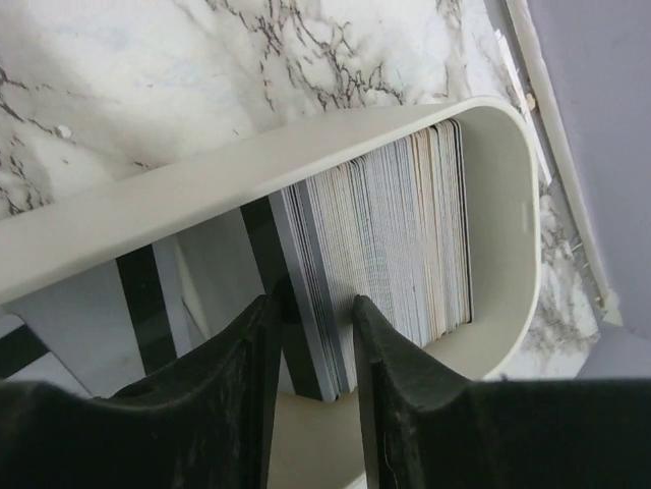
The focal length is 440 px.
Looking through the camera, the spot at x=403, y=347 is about 9.5 cm away.
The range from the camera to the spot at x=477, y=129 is 16.1 cm.
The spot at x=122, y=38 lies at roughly 14.5 cm from the camera.
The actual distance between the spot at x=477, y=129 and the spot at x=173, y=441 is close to 14.8 cm.
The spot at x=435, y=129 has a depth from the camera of 15.3 cm.
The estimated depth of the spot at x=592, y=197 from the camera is 33.6 cm.
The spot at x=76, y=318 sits 15.0 cm from the camera.
